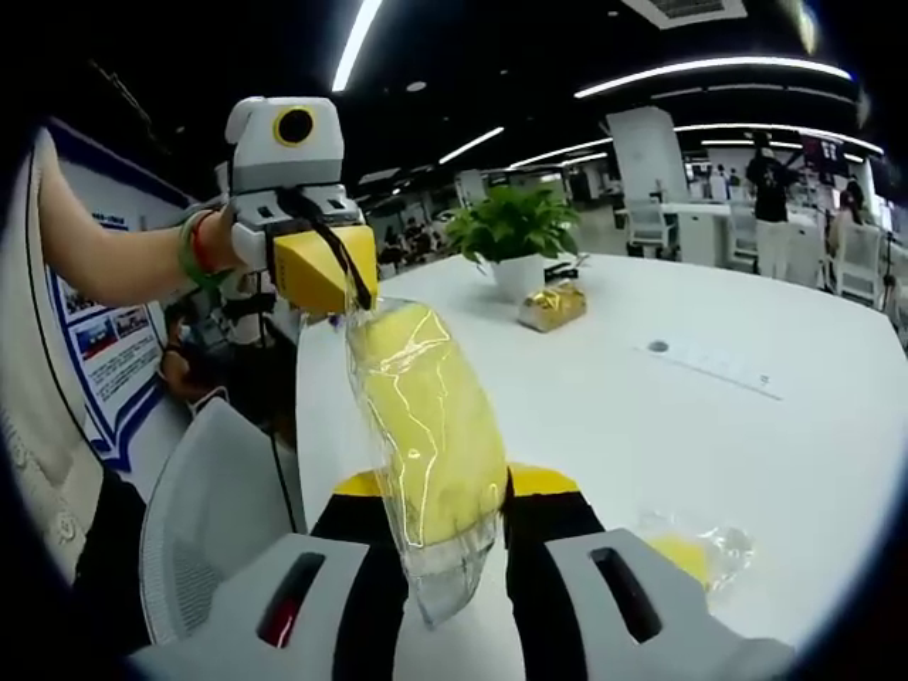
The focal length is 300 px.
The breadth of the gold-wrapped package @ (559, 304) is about 9 cm.
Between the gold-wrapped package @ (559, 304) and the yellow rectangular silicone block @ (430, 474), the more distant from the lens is the gold-wrapped package.
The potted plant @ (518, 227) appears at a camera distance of 71 cm.
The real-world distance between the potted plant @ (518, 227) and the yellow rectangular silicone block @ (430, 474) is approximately 72 cm.
